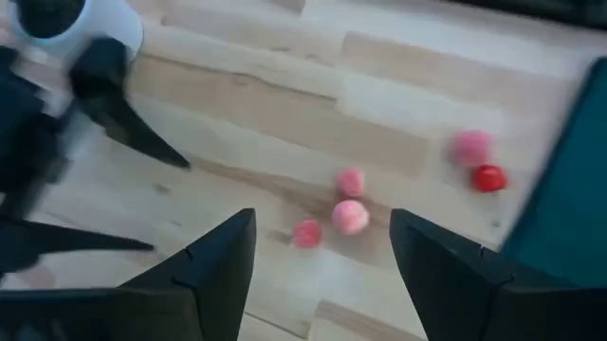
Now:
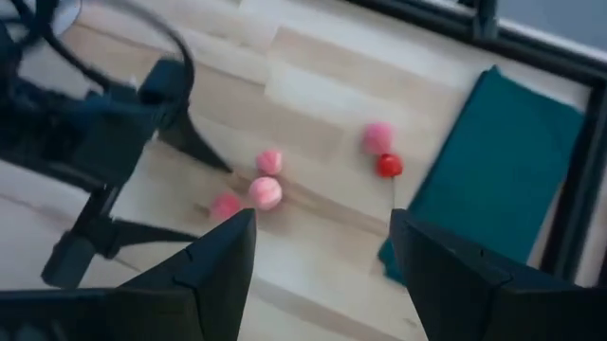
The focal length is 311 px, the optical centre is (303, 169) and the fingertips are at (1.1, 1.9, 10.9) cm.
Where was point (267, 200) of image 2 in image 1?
[354, 226]
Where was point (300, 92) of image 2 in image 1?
[377, 103]
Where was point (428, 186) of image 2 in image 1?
[539, 200]
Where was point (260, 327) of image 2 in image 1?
out of view
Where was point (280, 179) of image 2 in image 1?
[365, 202]
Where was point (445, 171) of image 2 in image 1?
[558, 183]
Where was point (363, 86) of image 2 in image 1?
[449, 89]
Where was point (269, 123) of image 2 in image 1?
[346, 140]
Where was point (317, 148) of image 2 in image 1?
[402, 163]
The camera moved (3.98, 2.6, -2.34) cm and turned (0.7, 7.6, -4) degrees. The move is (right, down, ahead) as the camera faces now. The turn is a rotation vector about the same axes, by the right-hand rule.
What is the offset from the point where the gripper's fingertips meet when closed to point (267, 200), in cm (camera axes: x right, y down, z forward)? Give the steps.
Same point in image 1: (354, 226)
Lens distortion: small
Without the rotation = (354, 226) rotated by (-0.7, -7.6, 4) degrees = (308, 231)
Parallax in x = 308 - 267 = 41 px
Pixels from centre = 308 - 303 = 5 px
Depth = (focal length * move right - pixels from centre * move ahead) / parallax = (311 * 3.98 - 5 * (-2.34)) / 41 = (1237.78 - (-11.7)) / 41 = 1249.48 / 41 = 30.5 cm
Right of the camera = (x - centre x) * depth / focal length = (267 - 303) * 30.5 / 311 = -3.5 cm
Down from the camera = (y - centre y) * depth / focal length = (200 - 169) * 30.5 / 311 = 3.0 cm
Offset = (right, down, depth) - fingertips = (-3.5, 3.0, 30.5) - (1.1, 1.9, 10.9) = (-4.6, 1.1, 19.6) cm
Would closing now pinch that exact spot? no
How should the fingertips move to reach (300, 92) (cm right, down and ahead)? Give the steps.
Same point in image 1: (377, 103)
Lens distortion: small
Without the rotation = (377, 103) rotated by (-0.7, -7.6, 4) degrees = (339, 112)
Parallax in x = 339 - 300 = 39 px
Pixels from centre = 339 - 303 = 36 px
Depth = (focal length * move right - pixels from centre * move ahead) / parallax = (311 * 3.98 - 36 * (-2.34)) / 39 = (1237.78 - (-84.24)) / 39 = 1322.02 / 39 = 33.9 cm
Right of the camera = (x - centre x) * depth / focal length = (300 - 303) * 33.9 / 311 = -0.3 cm
Down from the camera = (y - centre y) * depth / focal length = (92 - 169) * 33.9 / 311 = -8.4 cm
Offset = (right, down, depth) - fingertips = (-0.3, -8.4, 33.9) - (1.1, 1.9, 10.9) = (-1.4, -10.3, 23.0) cm
Would closing now pinch that exact spot? no
